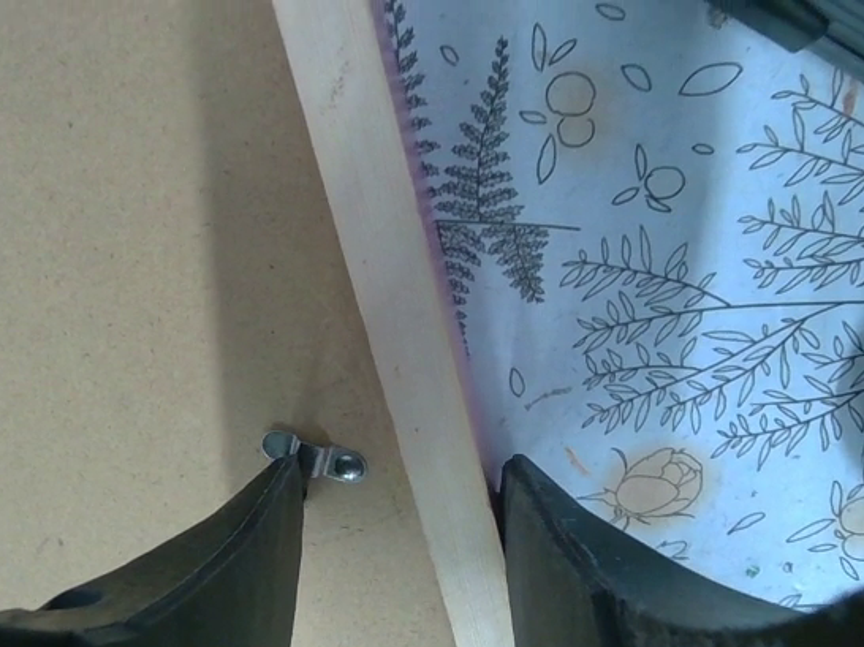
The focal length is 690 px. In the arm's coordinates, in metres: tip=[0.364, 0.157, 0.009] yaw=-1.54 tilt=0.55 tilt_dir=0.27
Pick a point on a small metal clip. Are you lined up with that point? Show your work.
Small metal clip: pixel (331, 462)
Spot straight below the gripper: (402, 469)
Offset right in the picture ~ -0.017 m
Offset up in the picture ~ 0.000 m
Picture right, in the arm's axes = (cos(yaw), sin(yaw)) = (cos(-1.54), sin(-1.54)) = (0.031, -1.000)
Picture up, in the arm's axes = (-sin(yaw), cos(yaw)) = (1.000, 0.031)
Move = offset right * picture right + offset up * picture up = -0.017 * (0.031, -1.000) + 0.000 * (1.000, 0.031) = (-0.001, 0.017) m
Target = tip + move = (0.364, 0.157) + (-0.001, 0.017) = (0.363, 0.174) m
Length of the move = sqrt((-0.001)**2 + 0.017**2) = 0.017 m
Lined up (within 0.02 m)? 0.017 < 0.02, so yes
